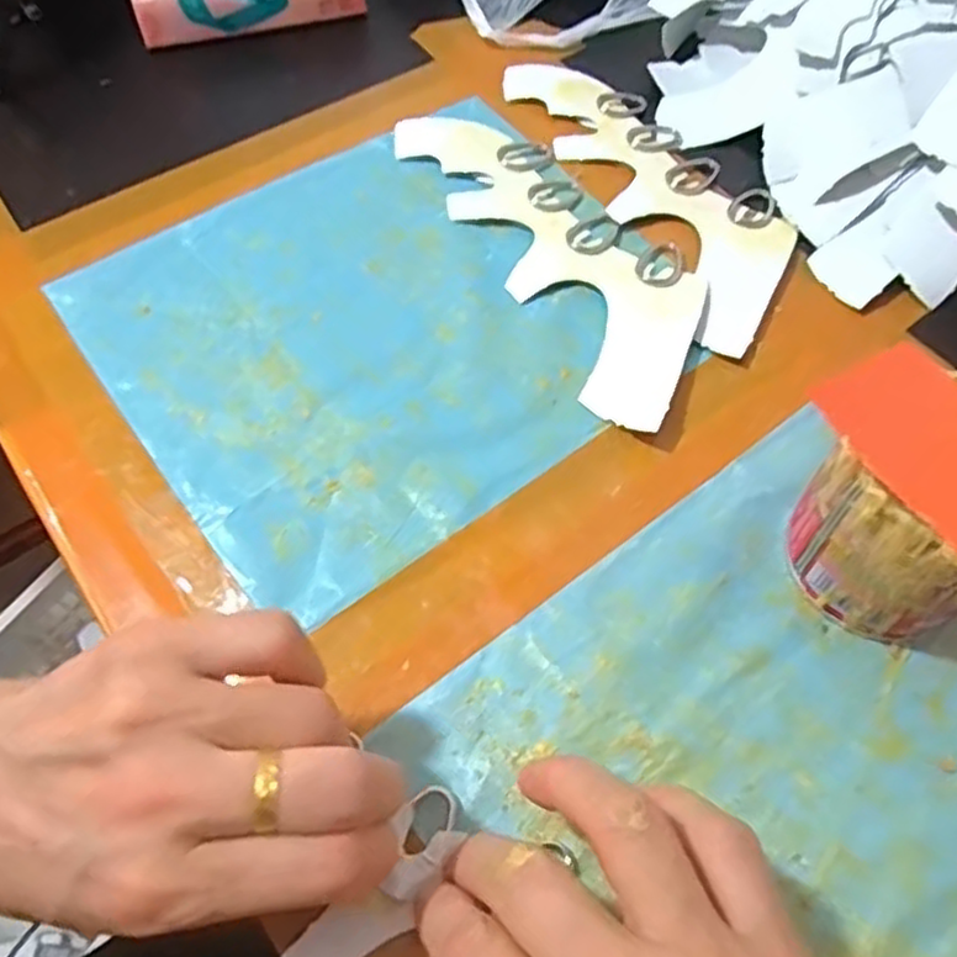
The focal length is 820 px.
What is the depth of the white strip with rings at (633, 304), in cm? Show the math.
Edges: (394, 153), (683, 368)
Real size ≈ 17.2 cm
Size in pixels = √((683 − 394)² + (368 − 153)²) = 360 px
Distance = focal length × real size / size in pixels = 820 × 17.2 / 360 = 39.2 cm
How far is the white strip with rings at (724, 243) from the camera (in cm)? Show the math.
Edges: (513, 65), (745, 354)
Real size ≈ 18.9 cm
Size in pixels = √((745 − 513)² + (354 − 65)²) = 371 px
Distance = focal length × real size / size in pixels = 820 × 18.9 / 371 = 41.8 cm
